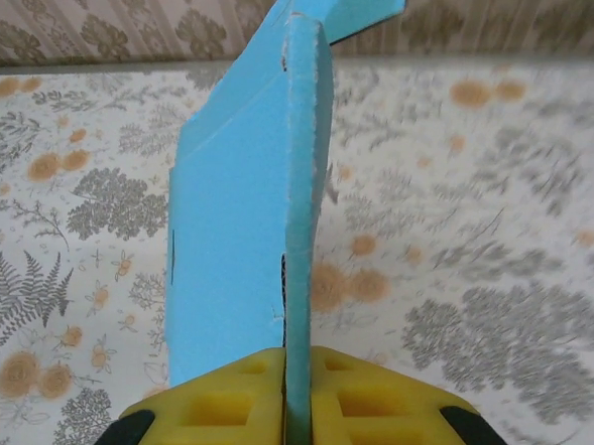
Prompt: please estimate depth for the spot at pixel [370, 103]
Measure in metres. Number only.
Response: 0.440

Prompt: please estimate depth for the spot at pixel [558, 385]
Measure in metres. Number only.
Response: 0.299

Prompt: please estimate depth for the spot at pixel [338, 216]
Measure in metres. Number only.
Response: 0.384

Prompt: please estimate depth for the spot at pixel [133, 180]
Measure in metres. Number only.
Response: 0.439

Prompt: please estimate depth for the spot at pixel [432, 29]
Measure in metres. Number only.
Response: 0.451

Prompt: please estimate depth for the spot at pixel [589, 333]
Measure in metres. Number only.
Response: 0.311

